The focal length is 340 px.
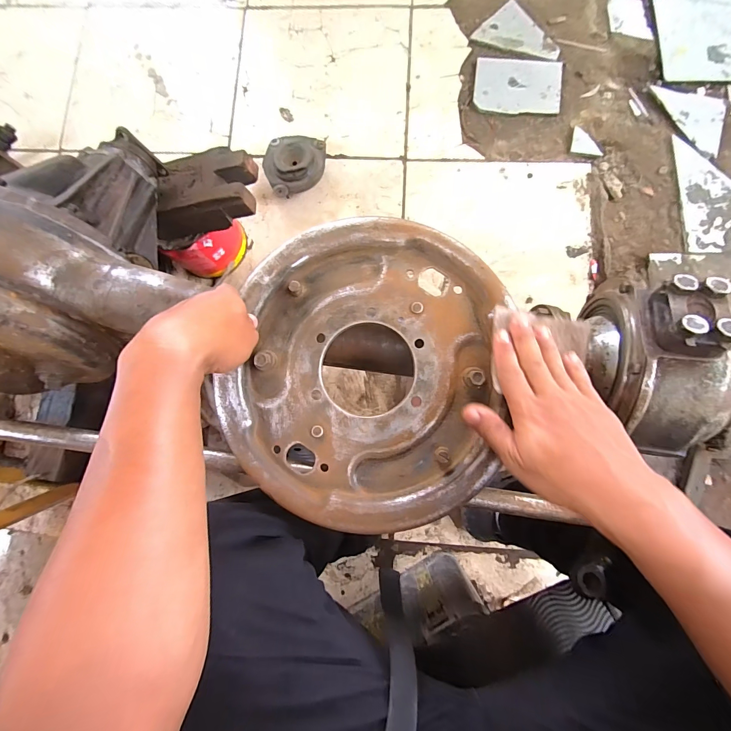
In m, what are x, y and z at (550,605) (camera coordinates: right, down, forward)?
(0.231, 0.300, 0.430)

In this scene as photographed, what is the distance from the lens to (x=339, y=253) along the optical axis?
354 millimetres

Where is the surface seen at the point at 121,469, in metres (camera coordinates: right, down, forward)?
(-0.140, 0.060, 0.198)

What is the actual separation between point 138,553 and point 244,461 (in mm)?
146

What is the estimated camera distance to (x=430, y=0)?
31.71 inches

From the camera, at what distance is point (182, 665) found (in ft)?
0.606

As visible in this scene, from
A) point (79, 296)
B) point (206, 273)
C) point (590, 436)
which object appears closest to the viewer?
point (590, 436)

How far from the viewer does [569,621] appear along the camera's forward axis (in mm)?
422

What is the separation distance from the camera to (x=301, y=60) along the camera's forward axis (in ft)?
2.623

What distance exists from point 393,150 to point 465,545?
83.5cm

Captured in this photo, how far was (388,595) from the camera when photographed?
1.223ft

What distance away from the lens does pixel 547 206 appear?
73.5 centimetres

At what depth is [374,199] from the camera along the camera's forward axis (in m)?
0.758

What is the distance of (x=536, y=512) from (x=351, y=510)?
177 millimetres

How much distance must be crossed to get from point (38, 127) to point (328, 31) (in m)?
0.705

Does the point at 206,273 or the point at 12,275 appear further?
the point at 206,273

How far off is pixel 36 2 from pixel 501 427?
142.7 centimetres

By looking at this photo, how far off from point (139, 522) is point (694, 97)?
1.197 metres

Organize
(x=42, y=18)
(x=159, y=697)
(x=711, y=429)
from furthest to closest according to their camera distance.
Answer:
(x=42, y=18) → (x=711, y=429) → (x=159, y=697)

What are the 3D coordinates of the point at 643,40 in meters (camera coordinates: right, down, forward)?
(0.619, -0.723, 0.767)

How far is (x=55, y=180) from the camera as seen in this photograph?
0.413 metres

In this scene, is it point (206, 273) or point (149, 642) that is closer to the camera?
point (149, 642)

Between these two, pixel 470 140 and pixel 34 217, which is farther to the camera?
pixel 470 140
